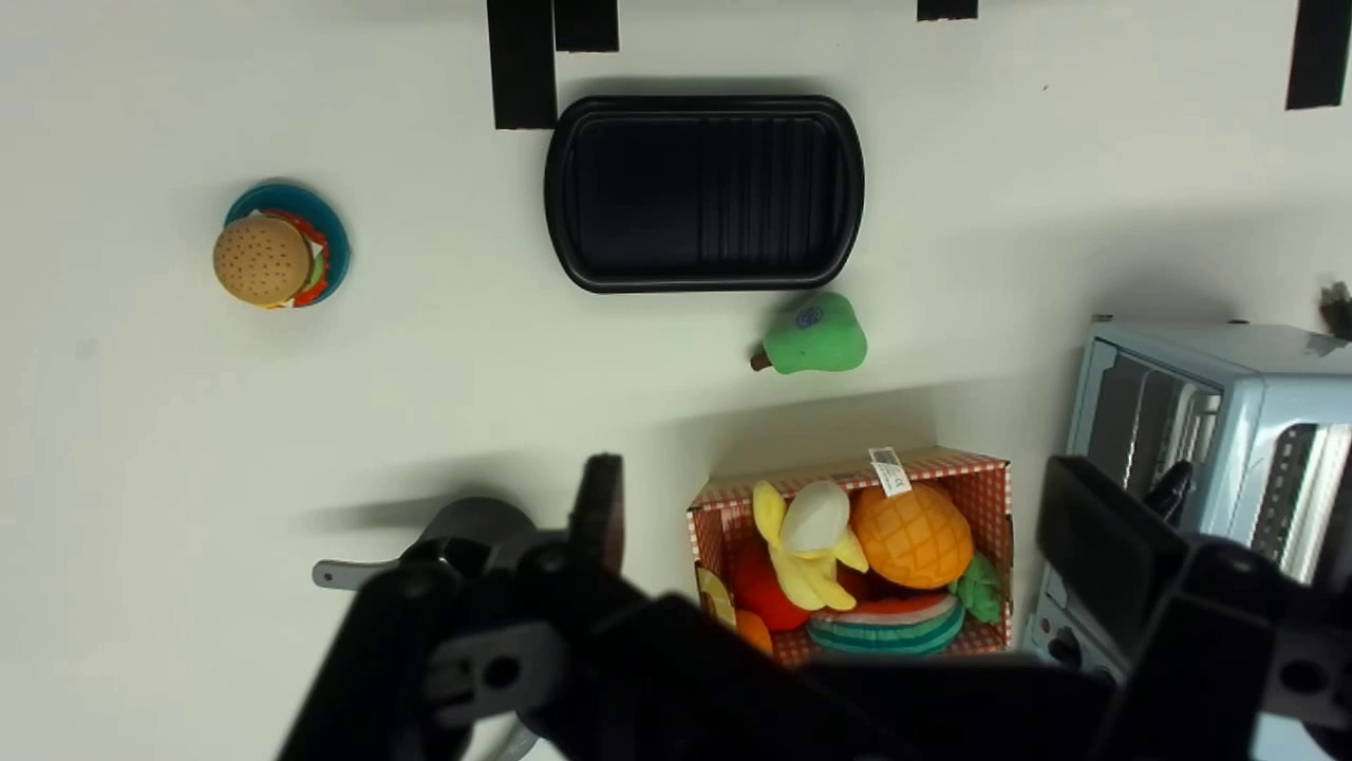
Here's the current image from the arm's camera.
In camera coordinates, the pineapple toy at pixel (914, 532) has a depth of 616 millimeters.
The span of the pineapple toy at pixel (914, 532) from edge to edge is 90 millimeters.
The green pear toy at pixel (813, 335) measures 83 millimeters across.
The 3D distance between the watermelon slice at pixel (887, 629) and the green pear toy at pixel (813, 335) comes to 253 millimeters.
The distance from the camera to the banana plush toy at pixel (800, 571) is 614 millimeters.
